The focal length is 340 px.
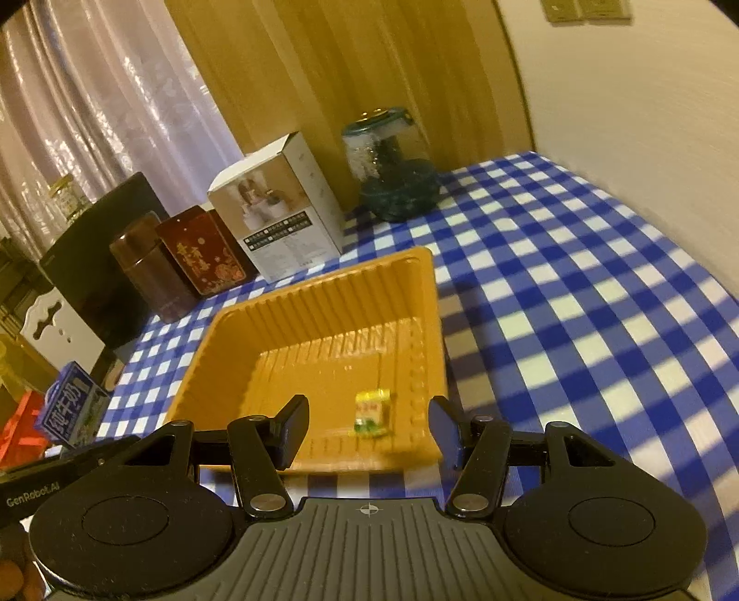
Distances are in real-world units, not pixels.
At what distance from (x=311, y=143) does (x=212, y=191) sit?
19.5 centimetres

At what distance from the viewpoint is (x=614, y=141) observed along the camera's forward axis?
0.319 m

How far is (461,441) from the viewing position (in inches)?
3.51

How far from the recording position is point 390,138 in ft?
1.410

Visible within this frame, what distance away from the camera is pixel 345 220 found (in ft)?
1.947

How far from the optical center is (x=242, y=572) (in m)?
0.039

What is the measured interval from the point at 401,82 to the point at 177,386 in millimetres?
587

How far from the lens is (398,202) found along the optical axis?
19.29 inches

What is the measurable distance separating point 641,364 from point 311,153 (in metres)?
0.543

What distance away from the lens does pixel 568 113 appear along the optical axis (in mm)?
389

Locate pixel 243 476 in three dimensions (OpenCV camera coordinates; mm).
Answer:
(-27, 33, 65)

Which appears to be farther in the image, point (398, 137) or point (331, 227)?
point (331, 227)

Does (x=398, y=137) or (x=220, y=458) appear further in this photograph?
(x=398, y=137)

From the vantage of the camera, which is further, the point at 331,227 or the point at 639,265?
the point at 331,227

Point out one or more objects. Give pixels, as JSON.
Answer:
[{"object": "milk carton", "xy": [72, 407]}]

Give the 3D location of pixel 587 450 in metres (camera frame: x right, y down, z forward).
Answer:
(0.055, 0.033, 0.070)

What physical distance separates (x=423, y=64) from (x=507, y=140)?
0.691ft

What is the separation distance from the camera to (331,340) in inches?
15.17
